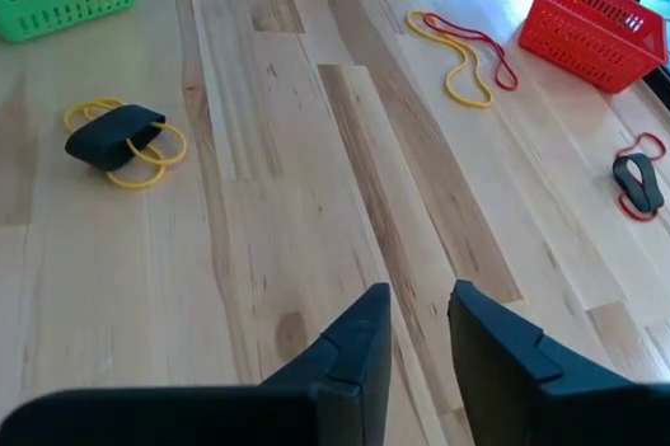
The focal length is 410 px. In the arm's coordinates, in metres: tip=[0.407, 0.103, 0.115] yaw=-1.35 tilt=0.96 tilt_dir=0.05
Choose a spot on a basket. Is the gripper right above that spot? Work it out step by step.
Basket: pixel (600, 37)
Going straight down, the gripper lands at: (346, 395)
Offset right in the image: about 0.228 m
Offset up in the image: about 0.342 m
Image right, in the arm's axes = (cos(yaw), sin(yaw)) = (cos(-1.35), sin(-1.35)) = (0.219, -0.976)
Image up, in the arm's axes = (-sin(yaw), cos(yaw)) = (0.976, 0.219)
Move = offset right * image right + offset up * image up = 0.228 * (0.219, -0.976) + 0.342 * (0.976, 0.219) = (0.384, -0.148) m
Target = tip + move = (0.407, 0.103) + (0.384, -0.148) = (0.791, -0.045) m
Length of the move = sqrt(0.384^2 + (-0.148)^2) = 0.412 m
Lined up (within 0.02 m)? 0.412 >= 0.02, so no
